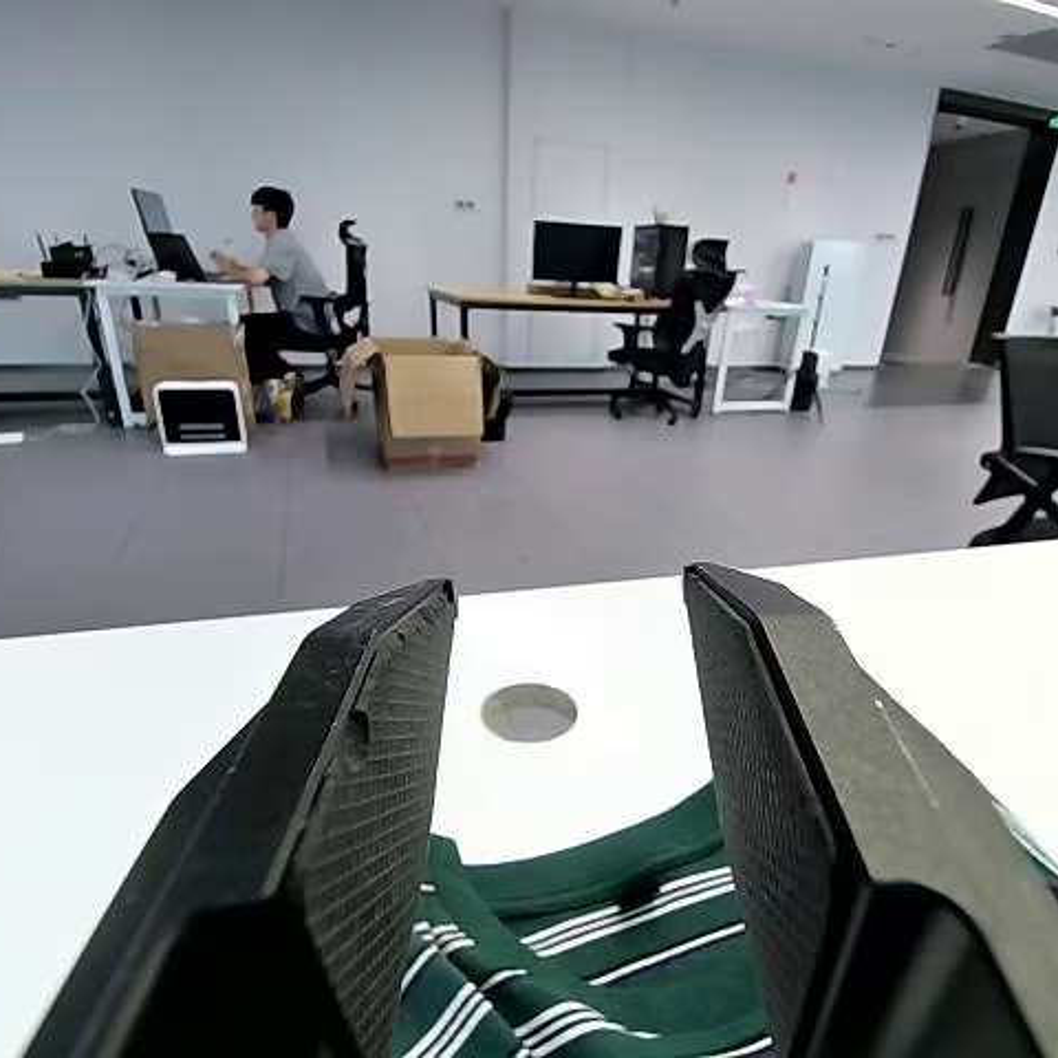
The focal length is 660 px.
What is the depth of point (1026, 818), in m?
0.33
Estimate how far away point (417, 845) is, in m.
0.08
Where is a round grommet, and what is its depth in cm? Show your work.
Pixel: (525, 710)
Edge pixels: (481, 713), (576, 713)
Size in pixels = 576 - 481 = 95 px
Physical size ≈ 5.4 cm
Distance from the camera = focal length * physical size / size in pixels = 660 * 5.4 / 95 = 37.5 cm
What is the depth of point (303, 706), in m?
0.06
